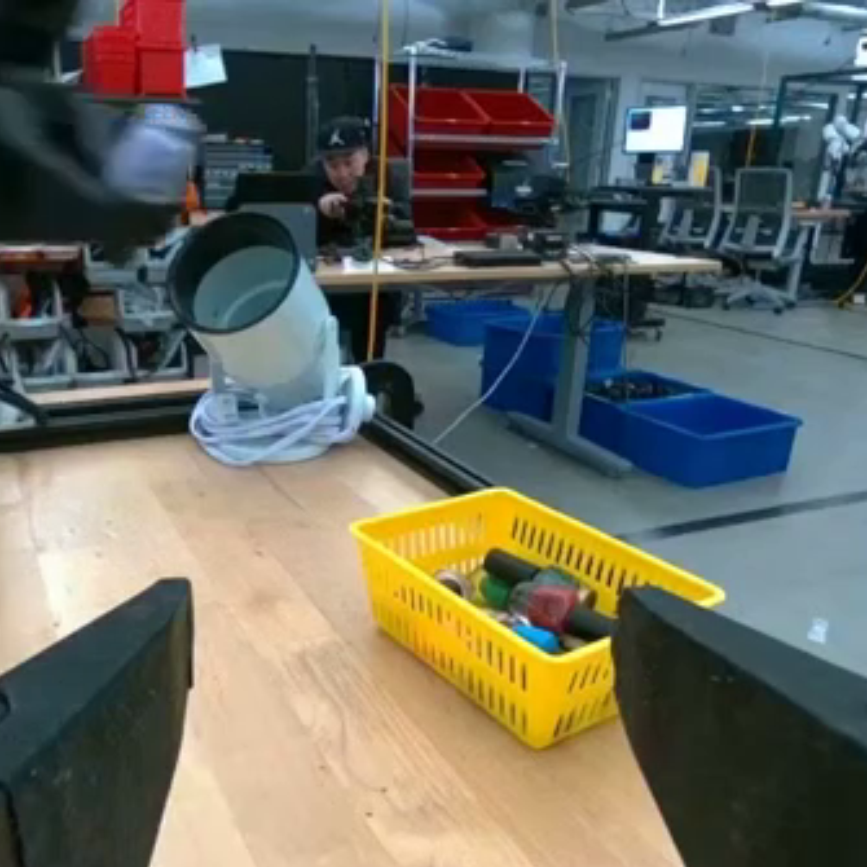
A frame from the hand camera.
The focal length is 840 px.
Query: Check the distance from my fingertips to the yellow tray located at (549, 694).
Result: 259 millimeters
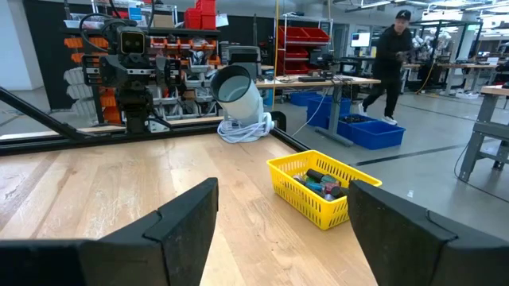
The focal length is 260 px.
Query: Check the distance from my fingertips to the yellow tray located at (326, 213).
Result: 259 millimeters
